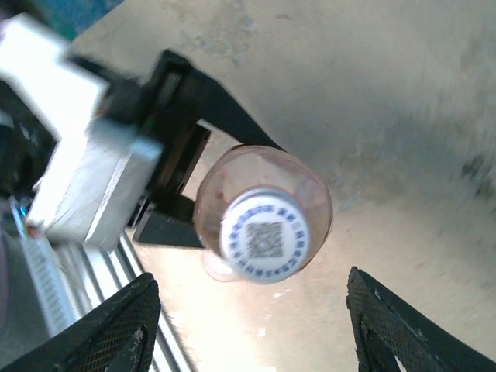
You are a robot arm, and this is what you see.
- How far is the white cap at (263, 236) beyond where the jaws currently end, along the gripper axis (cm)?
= 1.0
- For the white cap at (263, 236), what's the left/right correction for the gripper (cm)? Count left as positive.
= -0.3
